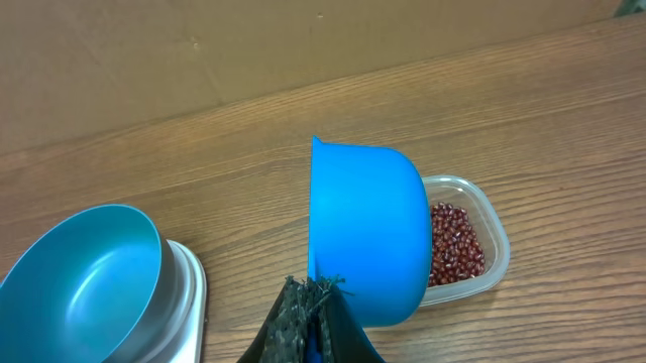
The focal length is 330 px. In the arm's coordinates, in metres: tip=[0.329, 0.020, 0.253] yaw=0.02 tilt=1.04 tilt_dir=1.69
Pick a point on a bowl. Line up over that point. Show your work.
Bowl: pixel (449, 190)
Where the gripper would land: below the picture
Gap right in the picture ≈ 0.098 m
Gap up in the picture ≈ 0.155 m
Picture right, in the arm's axes = (cos(yaw), sin(yaw)) = (cos(0.02), sin(0.02)) = (1.000, 0.020)
Picture up, in the arm's axes = (-sin(yaw), cos(yaw)) = (-0.020, 1.000)
Move = gap right × picture right + gap up × picture up = 0.098 × (1.000, 0.020) + 0.155 × (-0.020, 1.000) = (0.095, 0.157) m
Target = tip + move = (0.329, 0.020) + (0.095, 0.157) = (0.424, 0.177) m
Distance to move = √(0.095² + 0.157²) = 0.184 m
Already lined up (within 0.02 m)? 0.184 ≥ 0.02, so no
